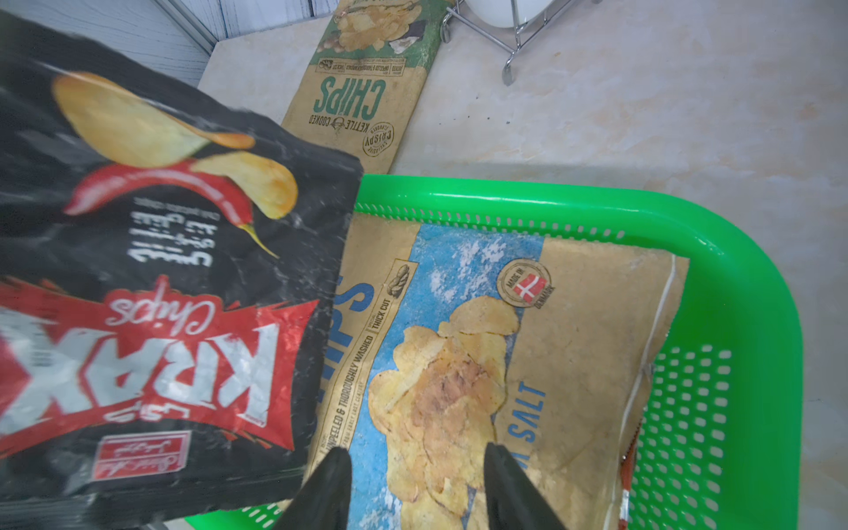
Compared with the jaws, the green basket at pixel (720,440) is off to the right.
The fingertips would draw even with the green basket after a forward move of 30 mm.
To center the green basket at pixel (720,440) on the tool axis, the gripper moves 137 mm to the right and 33 mm down.
